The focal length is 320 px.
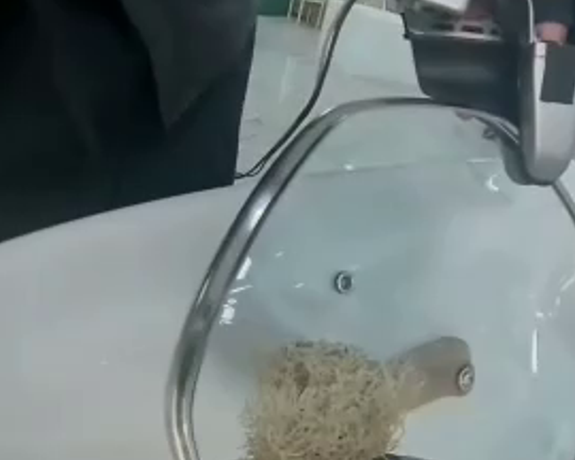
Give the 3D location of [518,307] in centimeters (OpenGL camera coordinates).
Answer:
(22.4, -6.8, -25.7)

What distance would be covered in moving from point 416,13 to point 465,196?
0.414 ft

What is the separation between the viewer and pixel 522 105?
0.15 meters

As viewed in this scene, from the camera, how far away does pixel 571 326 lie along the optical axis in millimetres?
246

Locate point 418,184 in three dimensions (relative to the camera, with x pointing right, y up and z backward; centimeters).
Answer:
(7.9, 3.0, -19.0)

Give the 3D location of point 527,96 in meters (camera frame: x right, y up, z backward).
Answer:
(0.124, 0.078, -0.144)

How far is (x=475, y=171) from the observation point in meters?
0.21

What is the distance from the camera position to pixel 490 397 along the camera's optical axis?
205 mm

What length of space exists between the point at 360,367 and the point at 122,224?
4.05 inches

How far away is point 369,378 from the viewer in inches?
3.81

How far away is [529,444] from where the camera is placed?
0.18 meters

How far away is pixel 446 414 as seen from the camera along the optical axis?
0.635ft

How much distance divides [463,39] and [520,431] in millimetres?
299

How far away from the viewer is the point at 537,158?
149 mm

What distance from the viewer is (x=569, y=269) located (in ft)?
0.85

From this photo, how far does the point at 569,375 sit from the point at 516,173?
224mm
